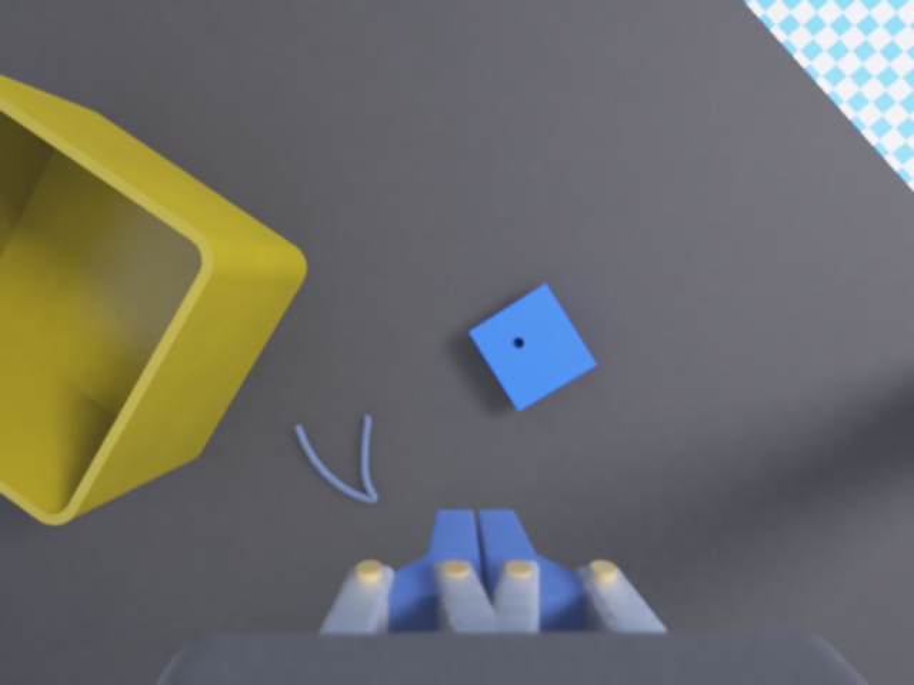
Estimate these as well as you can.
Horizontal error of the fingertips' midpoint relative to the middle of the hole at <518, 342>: 0.9 in
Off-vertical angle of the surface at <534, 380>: 90°
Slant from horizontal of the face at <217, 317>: 90°
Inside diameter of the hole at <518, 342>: 0.3 in
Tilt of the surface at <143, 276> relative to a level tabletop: 0°
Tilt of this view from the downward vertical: 10°
